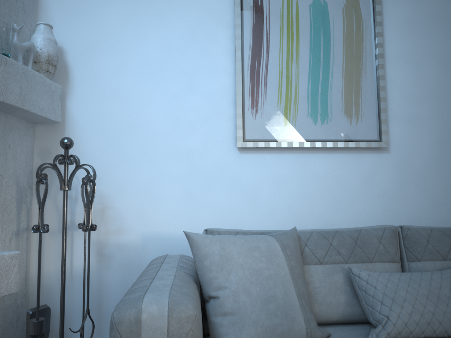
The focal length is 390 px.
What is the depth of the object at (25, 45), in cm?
208.7
